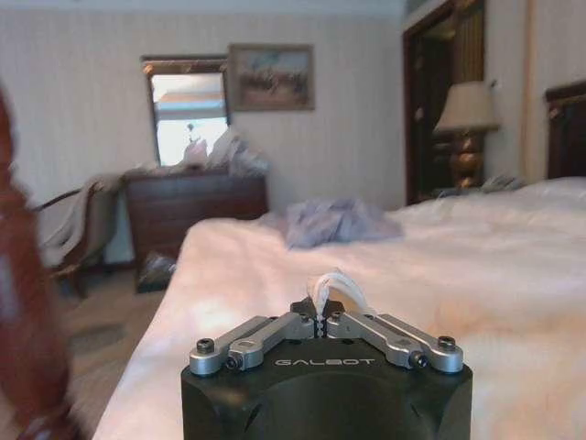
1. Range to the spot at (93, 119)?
About 10.2 ft.
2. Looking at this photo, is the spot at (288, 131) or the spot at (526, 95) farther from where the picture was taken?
The spot at (288, 131).
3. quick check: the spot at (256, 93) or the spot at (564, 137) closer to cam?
The spot at (564, 137).
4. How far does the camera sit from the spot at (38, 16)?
About 9.6 ft.
